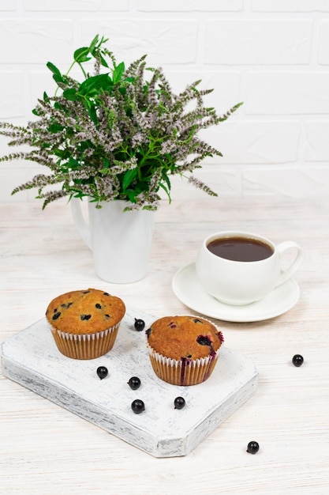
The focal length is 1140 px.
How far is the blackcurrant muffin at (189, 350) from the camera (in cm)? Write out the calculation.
Endpoints: (146, 339), (223, 339)
Real span ≈ 7.1 cm
Span in the image = 223 - 146 = 77 px
Depth = focal length × real span / span in the image = 1140 × 7.1 / 77 = 105.1 cm
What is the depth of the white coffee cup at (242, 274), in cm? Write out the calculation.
Endpoints: (195, 262), (300, 262)
Real span ≈ 10.9 cm
Span in the image = 300 - 195 = 105 px
Depth = focal length × real span / span in the image = 1140 × 10.9 / 105 = 118.3 cm
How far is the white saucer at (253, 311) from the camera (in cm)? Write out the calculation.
Endpoints: (171, 282), (298, 302)
Real span ≈ 13.6 cm
Span in the image = √((298 - 171)² + (302 - 282)²) = 129 px
Depth = focal length × real span / span in the image = 1140 × 13.6 / 129 = 120.2 cm
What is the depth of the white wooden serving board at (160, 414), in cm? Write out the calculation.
Endpoints: (30, 326), (223, 421)
Real span ≈ 19.7 cm
Span in the image = √((223 - 30)² + (421 - 326)²) = 215 px
Depth = focal length × real span / span in the image = 1140 × 19.7 / 215 = 104.5 cm
